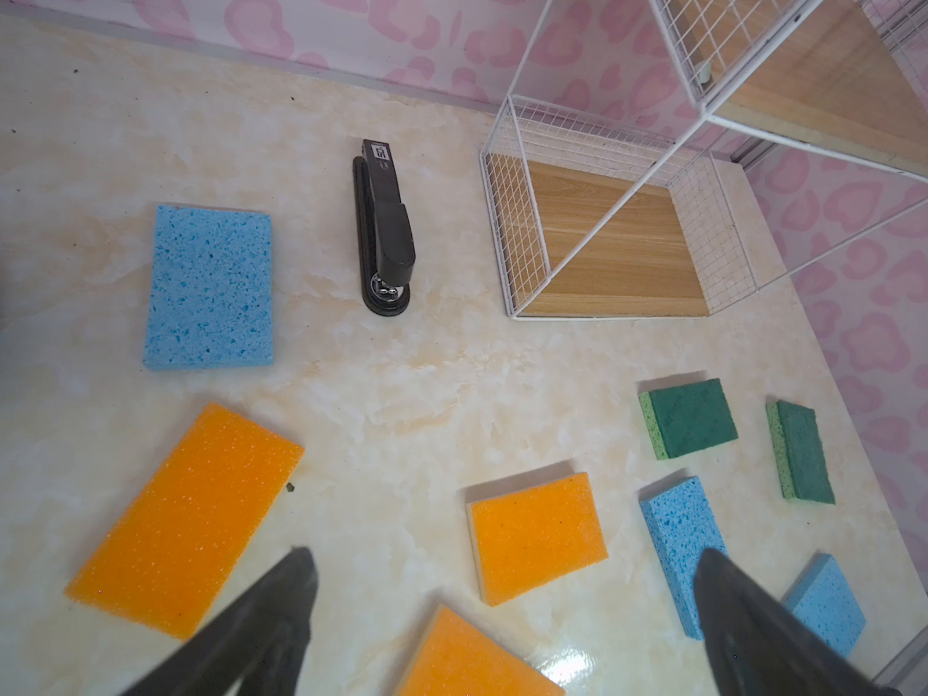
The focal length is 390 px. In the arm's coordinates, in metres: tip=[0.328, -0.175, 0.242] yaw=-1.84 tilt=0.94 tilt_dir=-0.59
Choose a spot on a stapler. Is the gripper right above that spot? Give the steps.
Stapler: pixel (384, 235)
Where the gripper would land: (371, 544)
Offset right in the image ≈ -0.024 m (measured parallel to the ground, though from here the point appears right of the landing spot)
Offset up in the image ≈ 0.208 m
Image right, in the arm's axes = (cos(yaw), sin(yaw)) = (cos(-1.84), sin(-1.84)) = (-0.266, -0.964)
Image up, in the arm's axes = (-sin(yaw), cos(yaw)) = (0.964, -0.266)
Move = offset right × image right + offset up × image up = -0.024 × (-0.266, -0.964) + 0.208 × (0.964, -0.266) = (0.207, -0.032) m
Target = tip + move = (0.328, -0.175) + (0.207, -0.032) = (0.535, -0.207) m
Distance to move = √(0.207² + (-0.032)²) = 0.209 m
Lined up (within 0.02 m)? 0.209 ≥ 0.02, so no
